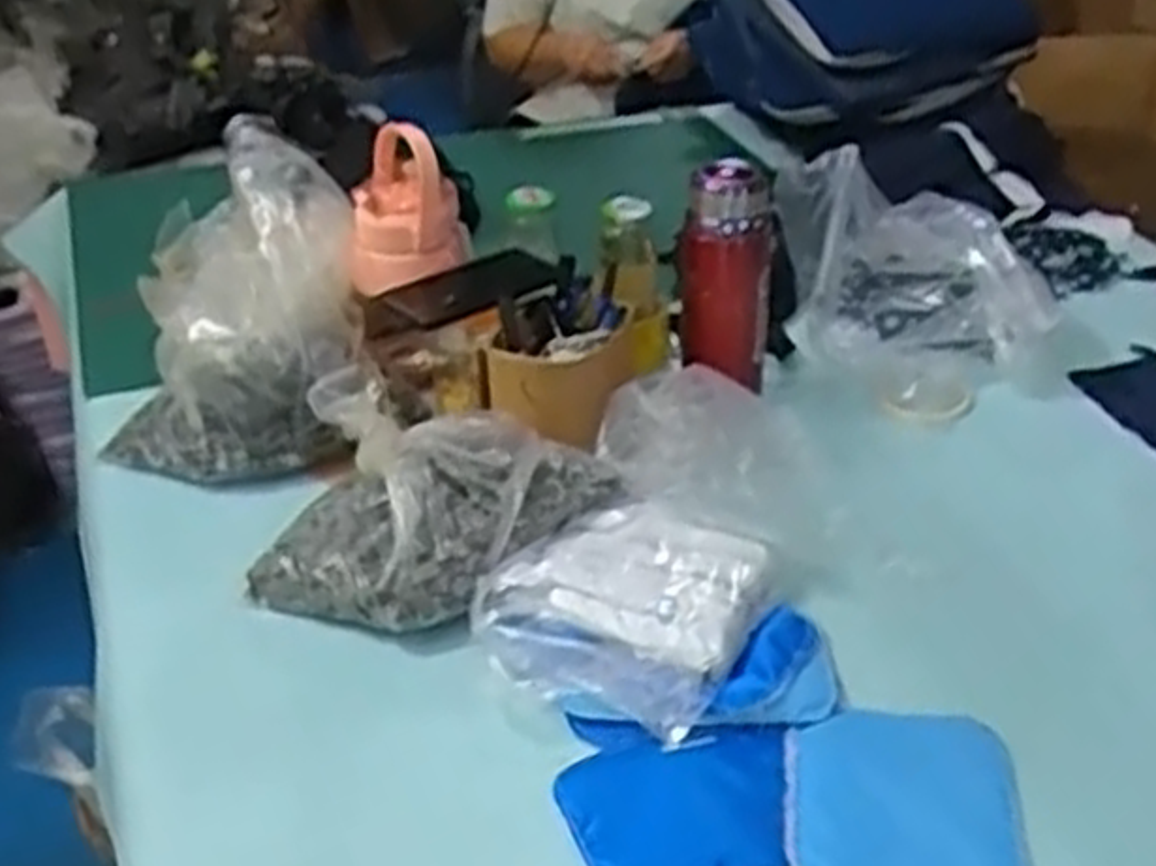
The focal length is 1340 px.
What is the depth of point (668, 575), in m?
1.012
